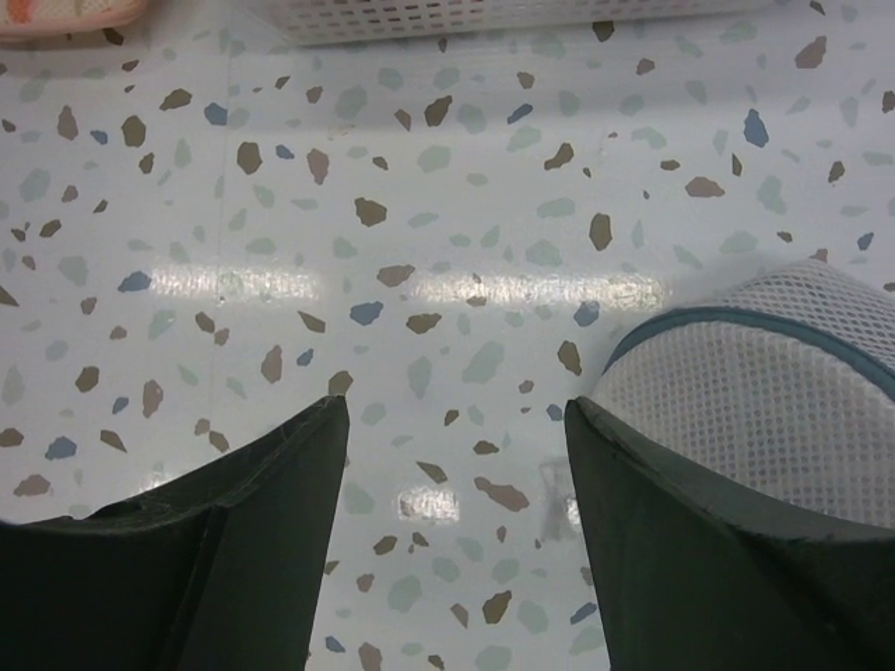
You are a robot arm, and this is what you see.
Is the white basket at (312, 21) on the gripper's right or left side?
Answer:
left
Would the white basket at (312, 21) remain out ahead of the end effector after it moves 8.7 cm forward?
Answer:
Yes
